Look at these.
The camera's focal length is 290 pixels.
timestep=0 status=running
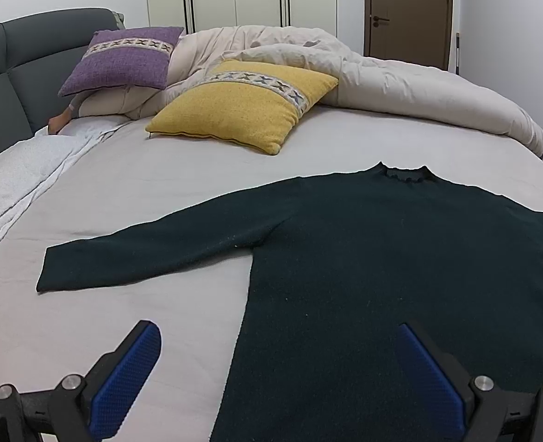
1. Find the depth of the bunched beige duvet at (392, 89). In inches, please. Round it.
It's about 29 inches away.
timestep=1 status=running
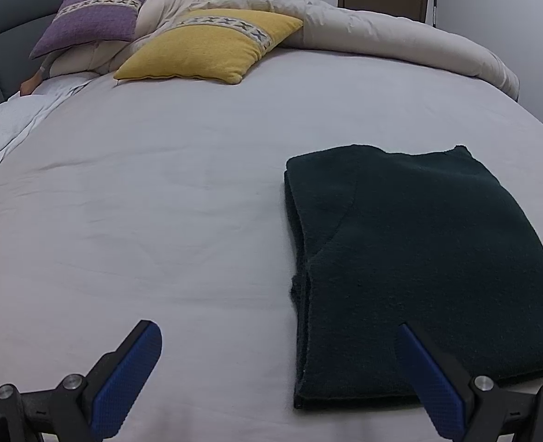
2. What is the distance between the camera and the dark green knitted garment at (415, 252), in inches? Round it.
The depth is 8 inches.
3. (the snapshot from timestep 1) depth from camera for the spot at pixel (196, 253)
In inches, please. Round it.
Around 10 inches.
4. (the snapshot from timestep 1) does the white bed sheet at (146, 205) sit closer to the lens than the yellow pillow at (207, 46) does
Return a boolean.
True
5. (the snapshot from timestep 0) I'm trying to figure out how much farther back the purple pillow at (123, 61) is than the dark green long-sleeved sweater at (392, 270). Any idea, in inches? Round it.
18 inches farther.
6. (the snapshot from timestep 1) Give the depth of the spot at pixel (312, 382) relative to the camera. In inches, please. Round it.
5 inches or so.
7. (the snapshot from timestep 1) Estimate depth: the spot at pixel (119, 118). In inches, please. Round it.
19 inches.
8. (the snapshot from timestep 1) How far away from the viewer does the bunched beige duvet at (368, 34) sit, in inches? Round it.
27 inches.
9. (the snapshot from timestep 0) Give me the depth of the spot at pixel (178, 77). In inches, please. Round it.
37 inches, roughly.
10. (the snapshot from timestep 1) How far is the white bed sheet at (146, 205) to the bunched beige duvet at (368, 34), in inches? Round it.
About 32 inches apart.
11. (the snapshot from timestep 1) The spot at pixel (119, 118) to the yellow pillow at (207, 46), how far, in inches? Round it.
My estimate is 11 inches.
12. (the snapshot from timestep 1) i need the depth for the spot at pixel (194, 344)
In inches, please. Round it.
The depth is 7 inches.
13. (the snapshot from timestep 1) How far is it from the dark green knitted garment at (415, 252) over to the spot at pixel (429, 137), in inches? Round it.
About 11 inches apart.
